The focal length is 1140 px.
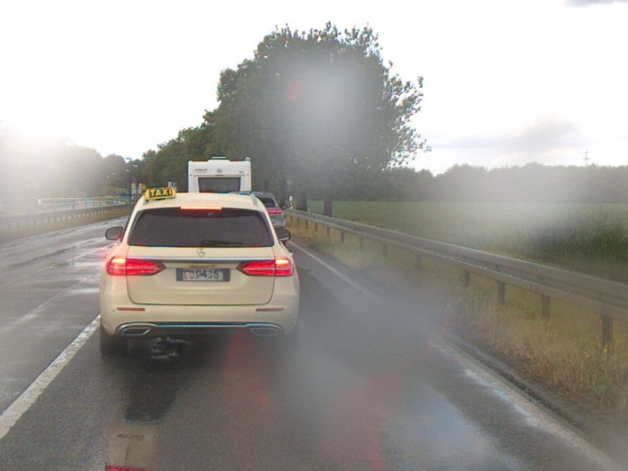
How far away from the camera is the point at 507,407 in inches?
323

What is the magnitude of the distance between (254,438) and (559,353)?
279 cm

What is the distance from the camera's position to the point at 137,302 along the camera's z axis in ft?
31.4

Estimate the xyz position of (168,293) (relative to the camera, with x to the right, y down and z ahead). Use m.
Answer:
(-1.22, 0.47, 9.58)

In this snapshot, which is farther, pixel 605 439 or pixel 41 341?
pixel 41 341

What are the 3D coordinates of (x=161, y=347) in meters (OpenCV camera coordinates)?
(-1.28, 0.89, 9.54)

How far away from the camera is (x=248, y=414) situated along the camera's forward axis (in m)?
7.77

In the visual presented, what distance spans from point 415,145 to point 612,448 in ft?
192

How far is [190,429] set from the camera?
31.0 feet

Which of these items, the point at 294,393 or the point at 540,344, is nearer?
the point at 294,393

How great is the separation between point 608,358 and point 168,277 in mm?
3787

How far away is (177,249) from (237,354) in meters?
1.09

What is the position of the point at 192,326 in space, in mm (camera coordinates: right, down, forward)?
(-1012, 720, 9509)

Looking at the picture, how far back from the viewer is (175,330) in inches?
372

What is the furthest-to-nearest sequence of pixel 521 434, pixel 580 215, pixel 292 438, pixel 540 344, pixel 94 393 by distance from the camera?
pixel 580 215 → pixel 540 344 → pixel 292 438 → pixel 94 393 → pixel 521 434

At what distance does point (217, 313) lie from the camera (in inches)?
374

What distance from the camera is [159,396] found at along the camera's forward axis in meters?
9.54

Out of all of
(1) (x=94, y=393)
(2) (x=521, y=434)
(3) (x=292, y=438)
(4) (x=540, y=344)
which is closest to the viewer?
(2) (x=521, y=434)

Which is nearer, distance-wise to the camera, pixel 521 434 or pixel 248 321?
pixel 521 434

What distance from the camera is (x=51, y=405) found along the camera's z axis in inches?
327

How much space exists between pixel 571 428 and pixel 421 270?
1243cm

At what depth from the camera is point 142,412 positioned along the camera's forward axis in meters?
9.46

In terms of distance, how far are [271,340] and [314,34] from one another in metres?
57.3
